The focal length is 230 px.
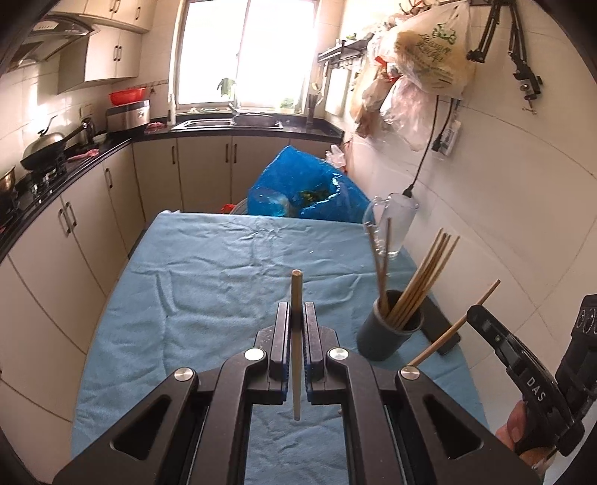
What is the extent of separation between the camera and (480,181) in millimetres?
427

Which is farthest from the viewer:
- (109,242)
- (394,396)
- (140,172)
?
(140,172)

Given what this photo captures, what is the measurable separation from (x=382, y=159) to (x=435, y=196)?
39.2 cm

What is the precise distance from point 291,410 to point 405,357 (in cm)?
22.2

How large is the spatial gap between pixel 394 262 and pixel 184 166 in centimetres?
139.5

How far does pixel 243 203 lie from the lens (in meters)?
0.91

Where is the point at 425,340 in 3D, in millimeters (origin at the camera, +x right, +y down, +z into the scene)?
(257, 179, 378)

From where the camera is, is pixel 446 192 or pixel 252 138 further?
pixel 252 138

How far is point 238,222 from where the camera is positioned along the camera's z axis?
1.915 ft

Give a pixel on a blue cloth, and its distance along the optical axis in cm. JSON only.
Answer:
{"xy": [209, 284], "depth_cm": 41.5}

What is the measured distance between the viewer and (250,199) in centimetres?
75.2

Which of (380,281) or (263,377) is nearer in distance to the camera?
(263,377)

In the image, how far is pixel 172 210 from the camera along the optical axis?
1.53 m

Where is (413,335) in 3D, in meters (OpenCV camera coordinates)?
(0.229, 0.169, 0.385)

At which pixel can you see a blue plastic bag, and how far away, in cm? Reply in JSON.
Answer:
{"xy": [299, 187], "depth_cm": 86.8}

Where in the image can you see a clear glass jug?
[396,224]

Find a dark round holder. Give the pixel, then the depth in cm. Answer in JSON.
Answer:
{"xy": [390, 330], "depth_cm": 28.3}

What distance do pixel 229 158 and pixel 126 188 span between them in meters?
0.74

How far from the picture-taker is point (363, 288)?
1.533 feet

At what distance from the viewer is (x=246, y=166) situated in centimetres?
141.4

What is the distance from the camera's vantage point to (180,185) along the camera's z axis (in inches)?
55.65
